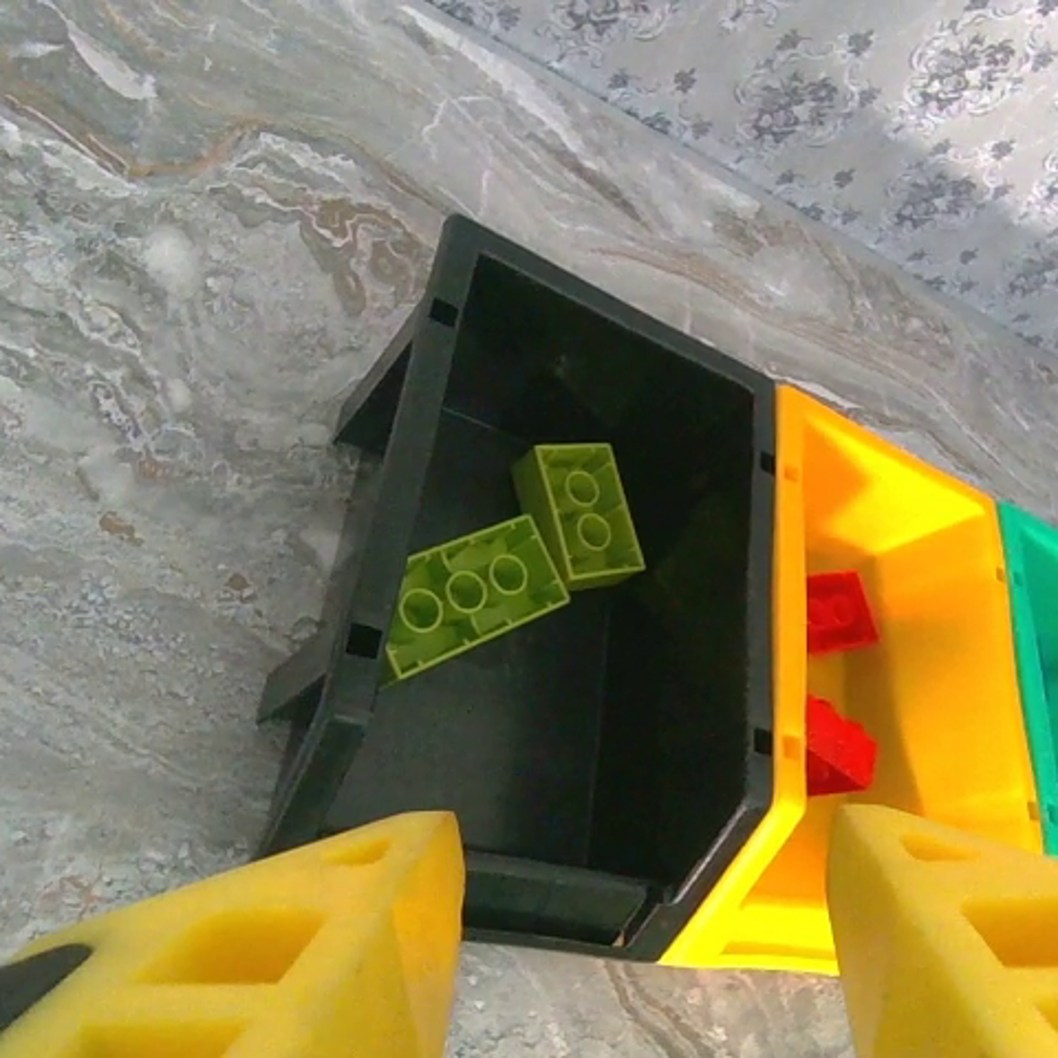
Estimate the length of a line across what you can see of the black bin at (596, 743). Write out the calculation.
True size ≈ 17.8 cm
Opposite edges: (466, 927), (638, 314)
Size in pixels = √((638 − 466)² + (927 − 314)²) = 637 px
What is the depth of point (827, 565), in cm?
37.9
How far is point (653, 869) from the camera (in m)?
0.249
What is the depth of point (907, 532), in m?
0.359
